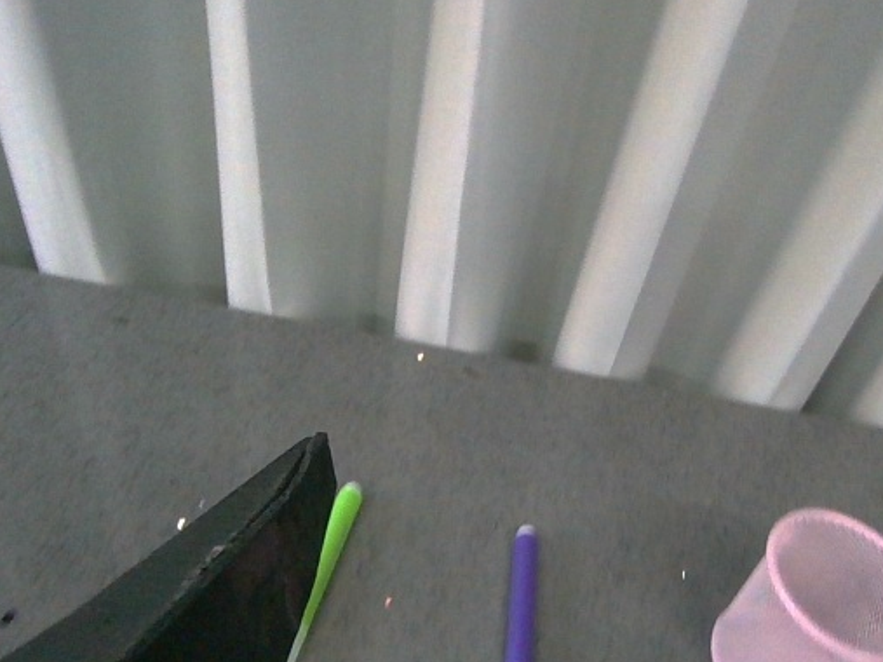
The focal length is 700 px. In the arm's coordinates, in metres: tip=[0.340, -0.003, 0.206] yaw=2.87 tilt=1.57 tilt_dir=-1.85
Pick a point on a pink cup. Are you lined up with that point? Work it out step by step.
Pink cup: at (831, 654)
Going straight down, the gripper lands: below the picture
Gap right in the picture ≈ 0.176 m
Gap up in the picture ≈ 0.131 m
Picture right, in the arm's axes = (cos(yaw), sin(yaw)) = (cos(2.87), sin(2.87)) = (-0.963, 0.268)
Picture up, in the arm's axes = (-sin(yaw), cos(yaw)) = (-0.268, -0.963)
Move = gap right × picture right + gap up × picture up = 0.176 × (-0.963, 0.268) + 0.131 × (-0.268, -0.963) = (-0.205, -0.079) m
Goal = tip + move = (0.340, -0.003) + (-0.205, -0.079) = (0.135, -0.082) m
Length of the move = √((-0.205)² + (-0.079)²) = 0.220 m
Lined up (within 0.02 m)? 0.220 ≥ 0.02, so no
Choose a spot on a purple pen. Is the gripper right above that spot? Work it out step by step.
Purple pen: at (526, 546)
Going straight down, the gripper lands: below the picture
Gap right in the picture ≈ 0.039 m
Gap up in the picture ≈ 0.238 m
Picture right, in the arm's axes = (cos(yaw), sin(yaw)) = (cos(2.87), sin(2.87)) = (-0.963, 0.268)
Picture up, in the arm's axes = (-sin(yaw), cos(yaw)) = (-0.268, -0.963)
Move = gap right × picture right + gap up × picture up = 0.039 × (-0.963, 0.268) + 0.238 × (-0.268, -0.963) = (-0.101, -0.219) m
Goal = tip + move = (0.340, -0.003) + (-0.101, -0.219) = (0.239, -0.222) m
Length of the move = √((-0.101)² + (-0.219)²) = 0.241 m
Lined up (within 0.02 m)? 0.241 ≥ 0.02, so no
